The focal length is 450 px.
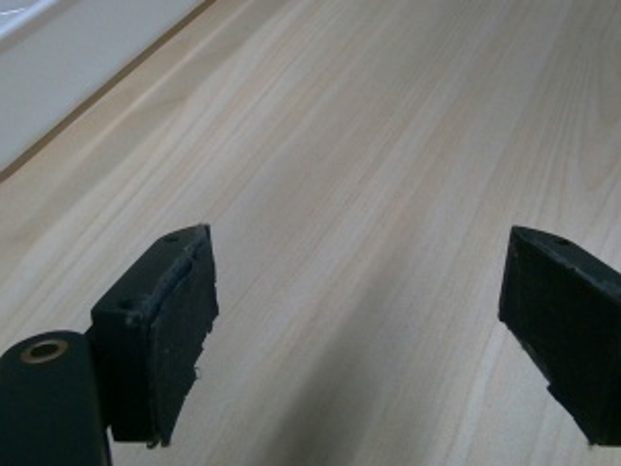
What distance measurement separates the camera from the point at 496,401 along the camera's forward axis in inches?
5.66

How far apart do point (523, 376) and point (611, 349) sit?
0.09 metres

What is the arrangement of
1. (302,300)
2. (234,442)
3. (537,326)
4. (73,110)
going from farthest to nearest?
(73,110), (302,300), (234,442), (537,326)

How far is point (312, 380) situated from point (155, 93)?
137 millimetres

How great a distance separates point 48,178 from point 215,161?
0.207ft

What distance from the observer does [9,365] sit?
63 mm

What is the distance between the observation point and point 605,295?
0.07 meters

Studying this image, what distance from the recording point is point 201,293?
3.57 inches

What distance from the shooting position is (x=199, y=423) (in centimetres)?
13.7

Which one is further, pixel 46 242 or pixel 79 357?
pixel 46 242

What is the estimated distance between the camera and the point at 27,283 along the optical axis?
6.03 inches

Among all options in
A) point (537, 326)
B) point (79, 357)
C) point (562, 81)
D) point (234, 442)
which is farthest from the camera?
point (562, 81)

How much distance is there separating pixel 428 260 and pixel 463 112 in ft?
0.26

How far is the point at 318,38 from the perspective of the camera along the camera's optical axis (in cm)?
21.7

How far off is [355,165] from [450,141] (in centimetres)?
4.5

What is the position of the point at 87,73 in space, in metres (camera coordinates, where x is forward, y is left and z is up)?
(0.176, 0.088, 0.063)

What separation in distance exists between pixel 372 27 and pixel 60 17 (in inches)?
5.49

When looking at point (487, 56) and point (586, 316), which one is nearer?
point (586, 316)

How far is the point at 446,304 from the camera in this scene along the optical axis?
0.518ft

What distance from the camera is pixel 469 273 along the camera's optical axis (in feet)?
0.54

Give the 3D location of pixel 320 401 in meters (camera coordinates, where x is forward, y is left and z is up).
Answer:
(0.141, -0.003, -0.053)

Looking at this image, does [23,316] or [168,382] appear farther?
[23,316]

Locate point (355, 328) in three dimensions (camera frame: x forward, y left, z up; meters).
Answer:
(0.152, -0.015, -0.033)
